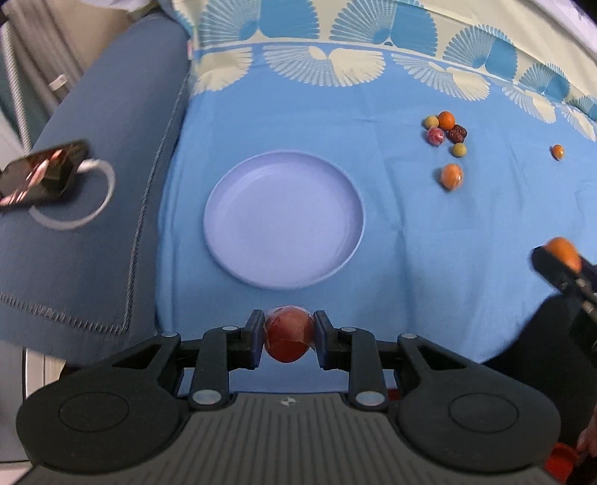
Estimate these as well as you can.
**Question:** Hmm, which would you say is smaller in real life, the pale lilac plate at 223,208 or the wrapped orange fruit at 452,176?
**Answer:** the wrapped orange fruit

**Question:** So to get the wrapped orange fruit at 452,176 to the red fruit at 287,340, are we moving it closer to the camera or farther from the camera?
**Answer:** closer

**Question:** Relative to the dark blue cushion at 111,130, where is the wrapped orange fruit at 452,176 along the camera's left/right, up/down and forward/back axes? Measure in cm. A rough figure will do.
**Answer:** 47 centimeters to the right, 4 centimeters down, 8 centimeters forward

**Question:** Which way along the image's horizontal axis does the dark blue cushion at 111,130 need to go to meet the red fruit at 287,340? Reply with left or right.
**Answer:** right

